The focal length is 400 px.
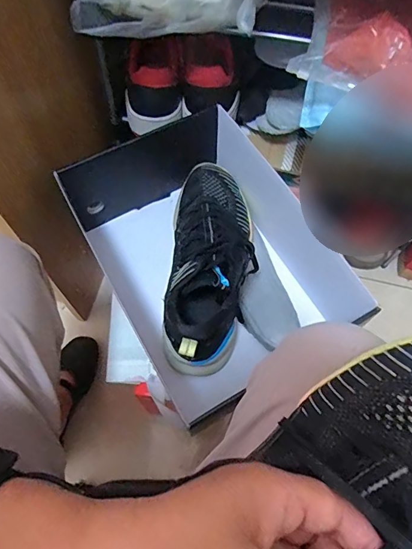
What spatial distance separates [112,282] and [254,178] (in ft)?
0.867

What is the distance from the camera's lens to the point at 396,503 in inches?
7.25

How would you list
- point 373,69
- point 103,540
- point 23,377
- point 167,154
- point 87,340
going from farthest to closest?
point 87,340 → point 167,154 → point 373,69 → point 23,377 → point 103,540

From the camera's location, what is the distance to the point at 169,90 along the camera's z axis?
0.593 meters

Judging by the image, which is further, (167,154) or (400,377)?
(167,154)

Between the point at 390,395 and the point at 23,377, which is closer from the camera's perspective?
the point at 390,395

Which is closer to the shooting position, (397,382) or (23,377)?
(397,382)

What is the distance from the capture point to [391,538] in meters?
0.179

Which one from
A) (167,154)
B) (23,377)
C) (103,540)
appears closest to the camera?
(103,540)

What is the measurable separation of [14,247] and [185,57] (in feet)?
1.291

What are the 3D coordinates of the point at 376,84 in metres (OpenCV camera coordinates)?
(0.177, -0.197, 0.417)

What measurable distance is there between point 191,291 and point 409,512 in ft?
0.959

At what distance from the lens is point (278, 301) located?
1.846 ft

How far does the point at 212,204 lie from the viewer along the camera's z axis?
0.529 metres

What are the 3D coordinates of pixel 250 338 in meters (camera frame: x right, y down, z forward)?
(0.058, 0.085, 0.532)

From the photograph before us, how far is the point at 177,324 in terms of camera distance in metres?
0.418

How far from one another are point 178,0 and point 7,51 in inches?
8.00

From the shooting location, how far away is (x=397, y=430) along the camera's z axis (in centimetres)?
19.7

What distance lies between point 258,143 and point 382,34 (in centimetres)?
25.2

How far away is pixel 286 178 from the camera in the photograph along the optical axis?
2.188 feet

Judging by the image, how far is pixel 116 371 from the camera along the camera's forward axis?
0.527 metres

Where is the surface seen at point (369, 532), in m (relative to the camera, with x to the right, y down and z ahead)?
(0.075, 0.118, 0.185)

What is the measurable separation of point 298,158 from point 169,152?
21.1 centimetres
